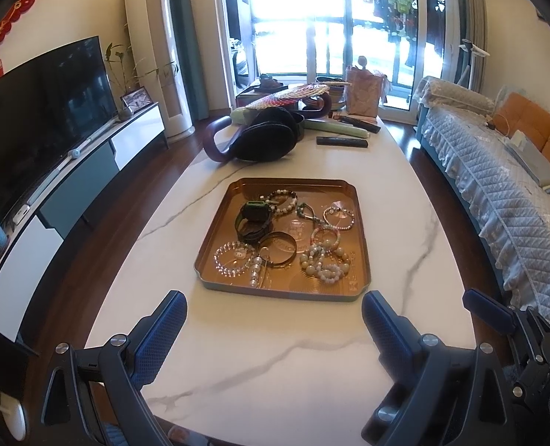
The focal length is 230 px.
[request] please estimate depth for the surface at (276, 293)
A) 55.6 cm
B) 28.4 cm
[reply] B
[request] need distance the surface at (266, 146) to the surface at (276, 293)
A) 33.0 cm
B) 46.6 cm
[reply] A
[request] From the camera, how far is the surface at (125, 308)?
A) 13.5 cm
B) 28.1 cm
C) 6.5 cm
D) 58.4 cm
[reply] B
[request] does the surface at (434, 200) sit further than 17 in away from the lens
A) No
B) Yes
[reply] B
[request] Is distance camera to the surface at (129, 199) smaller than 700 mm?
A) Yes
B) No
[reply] B
